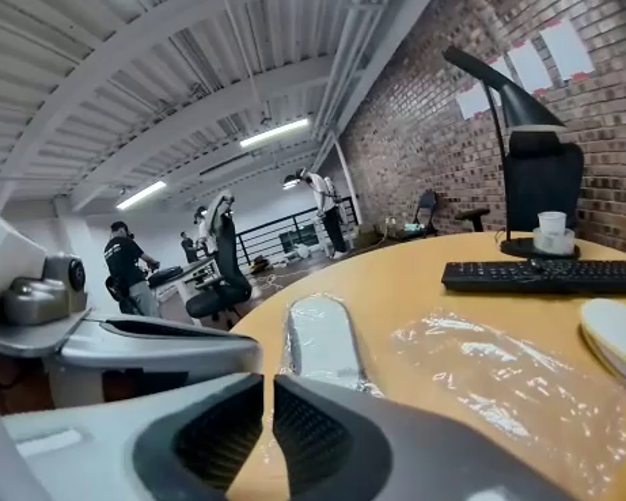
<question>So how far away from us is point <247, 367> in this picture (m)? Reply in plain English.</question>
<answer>The camera sees point <247, 367> at a depth of 0.10 meters.</answer>
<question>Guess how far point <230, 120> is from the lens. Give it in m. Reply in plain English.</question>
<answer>The z-distance from the camera to point <230, 120> is 3.28 meters.</answer>
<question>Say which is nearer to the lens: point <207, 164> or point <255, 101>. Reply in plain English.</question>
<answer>For point <207, 164> versus point <255, 101>, closer to the camera is point <255, 101>.</answer>
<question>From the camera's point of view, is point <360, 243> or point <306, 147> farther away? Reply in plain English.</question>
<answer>Comparing point <306, 147> with point <360, 243>, the object at greater depth is point <306, 147>.</answer>
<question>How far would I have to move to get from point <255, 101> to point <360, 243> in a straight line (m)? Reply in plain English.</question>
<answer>Straight-line distance, point <255, 101> to point <360, 243>: 3.09 meters.</answer>
